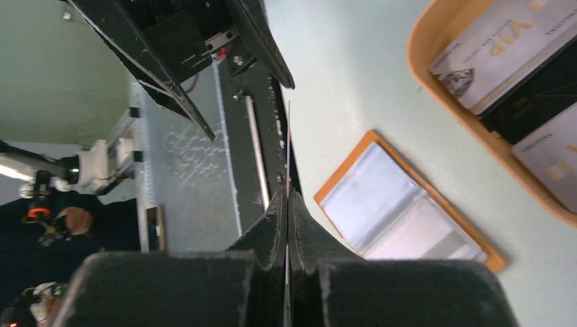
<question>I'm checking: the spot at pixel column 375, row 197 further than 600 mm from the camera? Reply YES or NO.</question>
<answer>NO</answer>
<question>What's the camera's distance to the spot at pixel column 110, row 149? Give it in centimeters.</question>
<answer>Depth: 93.2 cm.</answer>
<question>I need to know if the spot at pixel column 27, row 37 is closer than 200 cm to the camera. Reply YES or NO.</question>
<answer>YES</answer>
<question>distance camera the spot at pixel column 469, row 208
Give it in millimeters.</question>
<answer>Looks like 234 mm.</answer>
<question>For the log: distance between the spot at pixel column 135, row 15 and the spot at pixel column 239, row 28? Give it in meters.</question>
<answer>About 0.073 m.</answer>
